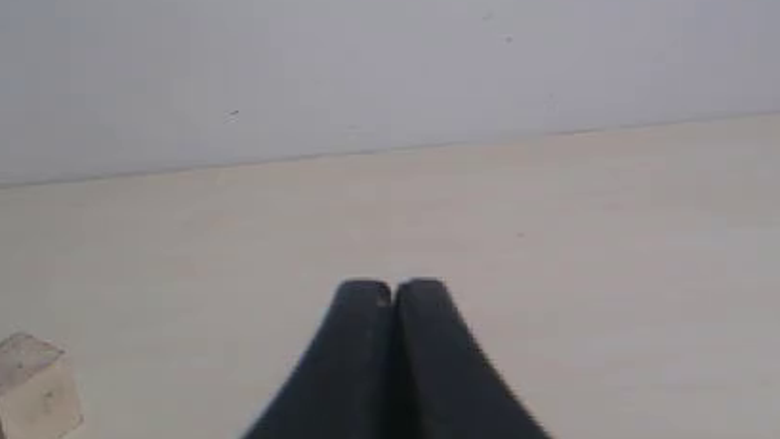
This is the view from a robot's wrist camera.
jaw tip to the smallest cube at 16,392 distance	0.358 metres
